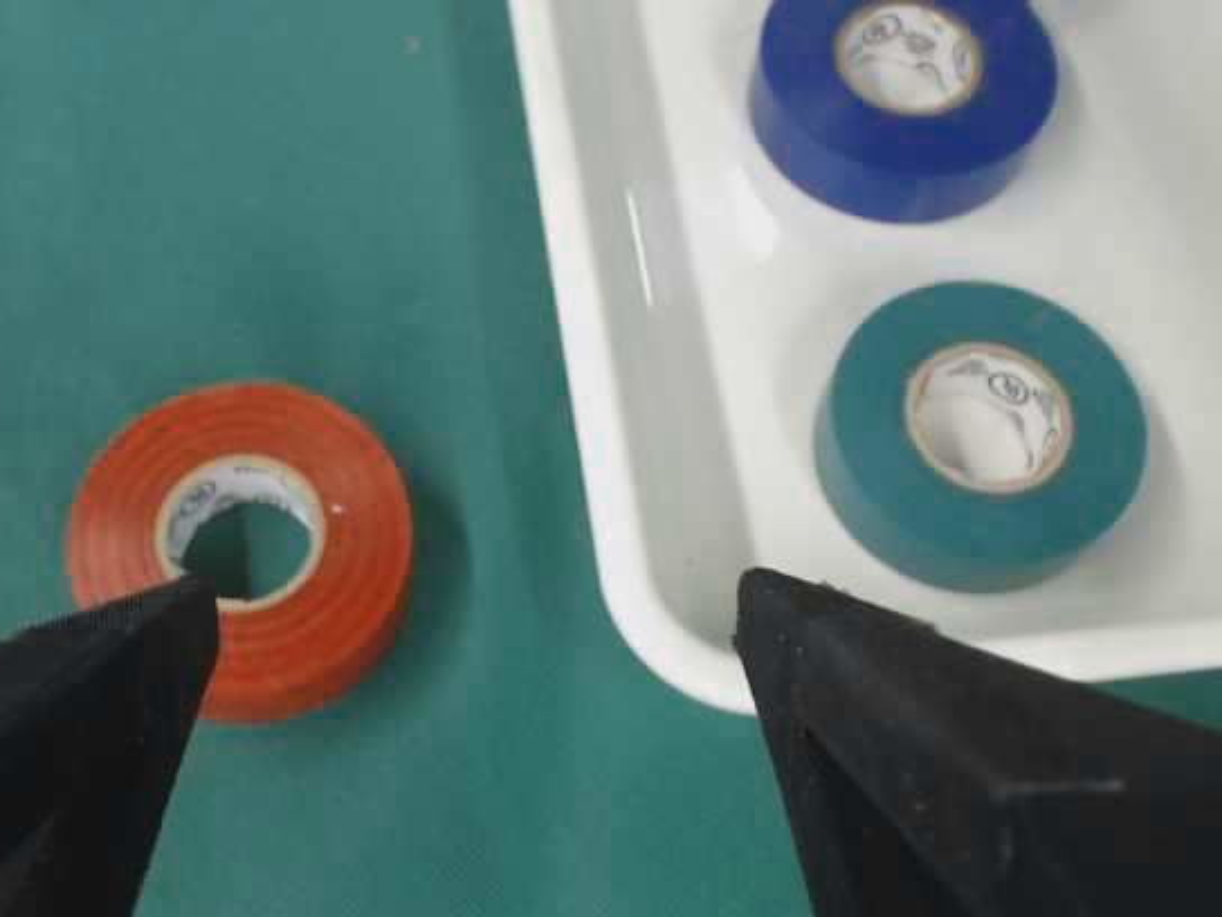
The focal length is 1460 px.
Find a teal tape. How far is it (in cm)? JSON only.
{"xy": [960, 533], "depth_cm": 31.0}
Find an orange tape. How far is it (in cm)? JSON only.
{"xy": [275, 443], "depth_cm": 31.9}
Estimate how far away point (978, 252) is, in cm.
36.1
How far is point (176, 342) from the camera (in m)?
0.347
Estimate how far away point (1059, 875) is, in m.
0.083
